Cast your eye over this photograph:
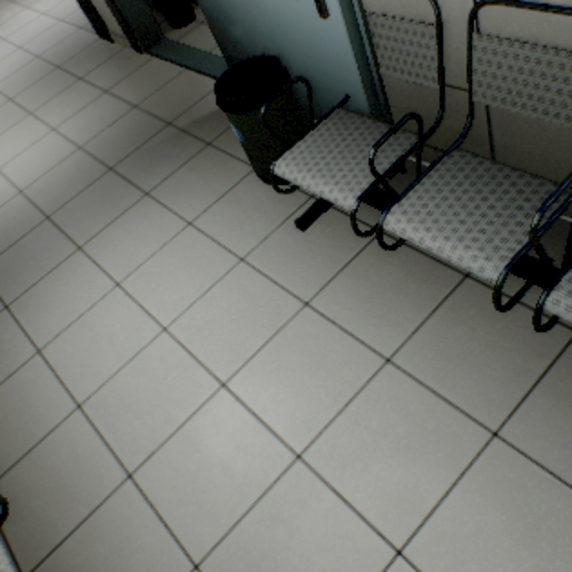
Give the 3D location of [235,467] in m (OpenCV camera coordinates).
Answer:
(-0.18, 0.68, 2.22)

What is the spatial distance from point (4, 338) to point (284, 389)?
170cm

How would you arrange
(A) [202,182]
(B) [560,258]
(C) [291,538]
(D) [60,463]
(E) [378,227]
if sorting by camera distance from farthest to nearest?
(A) [202,182], (D) [60,463], (B) [560,258], (E) [378,227], (C) [291,538]

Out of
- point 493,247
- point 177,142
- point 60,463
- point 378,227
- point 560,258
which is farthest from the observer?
point 177,142

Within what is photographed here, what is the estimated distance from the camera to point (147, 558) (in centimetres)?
212

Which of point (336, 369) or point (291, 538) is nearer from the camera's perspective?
point (291, 538)

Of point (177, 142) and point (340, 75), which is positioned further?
point (177, 142)

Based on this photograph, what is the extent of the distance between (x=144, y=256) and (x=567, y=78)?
2.25 m

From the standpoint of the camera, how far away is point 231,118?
293cm

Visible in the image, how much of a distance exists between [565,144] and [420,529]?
4.92 feet

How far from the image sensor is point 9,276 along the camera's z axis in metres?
3.54

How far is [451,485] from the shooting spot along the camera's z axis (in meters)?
1.88

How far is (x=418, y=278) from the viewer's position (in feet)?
8.05

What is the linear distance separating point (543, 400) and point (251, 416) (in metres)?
1.10

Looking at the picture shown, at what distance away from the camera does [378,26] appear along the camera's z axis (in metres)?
2.30

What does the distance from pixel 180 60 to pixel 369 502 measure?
147 inches

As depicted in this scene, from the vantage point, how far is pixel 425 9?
221cm

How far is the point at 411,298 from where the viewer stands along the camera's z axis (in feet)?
7.88

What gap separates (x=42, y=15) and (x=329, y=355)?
231 inches

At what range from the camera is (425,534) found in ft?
5.95

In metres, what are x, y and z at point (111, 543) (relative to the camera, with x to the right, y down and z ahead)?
(-0.63, 0.95, 2.21)

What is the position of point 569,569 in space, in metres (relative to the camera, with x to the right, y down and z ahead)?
(0.82, 0.81, 1.61)

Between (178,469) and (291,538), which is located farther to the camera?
(178,469)
